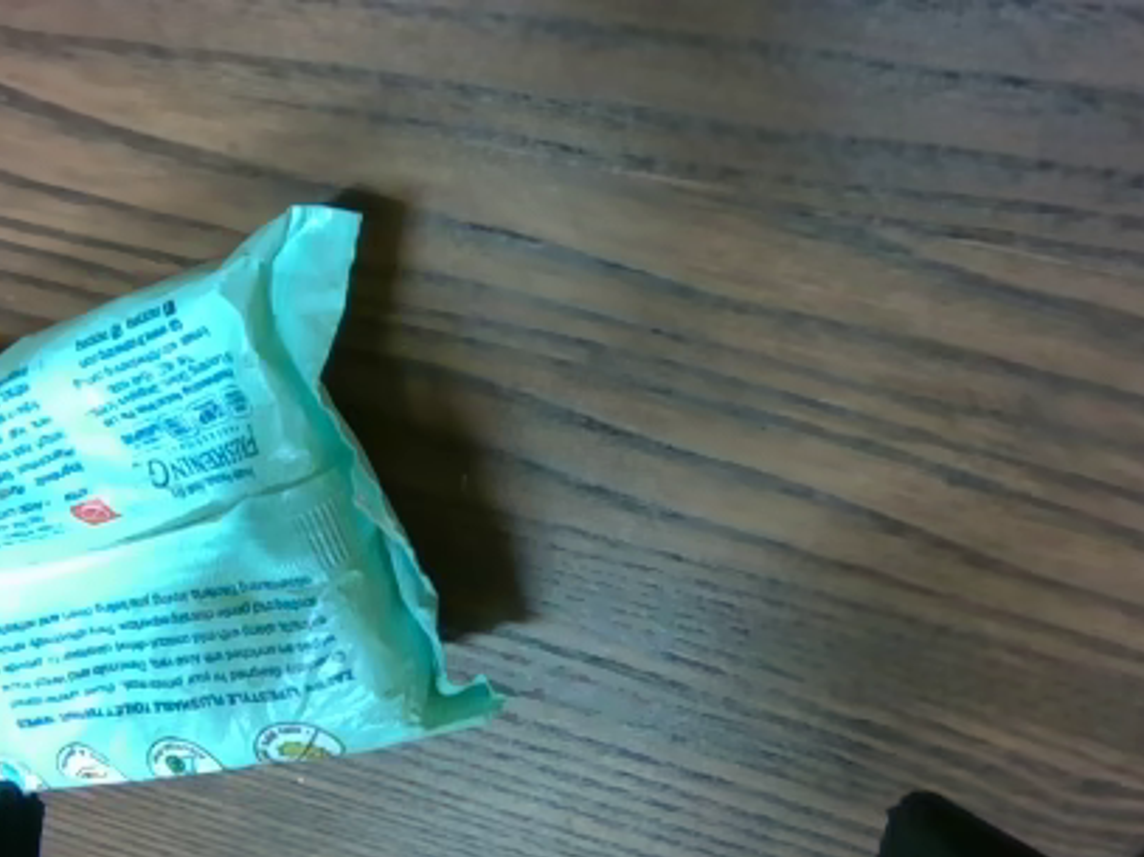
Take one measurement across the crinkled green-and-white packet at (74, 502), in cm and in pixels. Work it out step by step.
True size: about 6.7 cm
Edges: (18, 343), (171, 774)
Size in pixels = sqrt((171 - 18)^2 + (774 - 343)^2) = 457 px
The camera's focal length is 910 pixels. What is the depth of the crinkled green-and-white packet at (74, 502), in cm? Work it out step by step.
Distance from the camera = focal length * true size / size in pixels = 910 * 6.7 / 457 = 13.3 cm
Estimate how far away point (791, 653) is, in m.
0.14
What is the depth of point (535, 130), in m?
0.12
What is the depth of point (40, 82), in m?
0.13
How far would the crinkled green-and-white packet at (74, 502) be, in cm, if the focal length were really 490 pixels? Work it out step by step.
Distance from the camera = focal length * true size / size in pixels = 490 * 6.7 / 457 = 7.2 cm
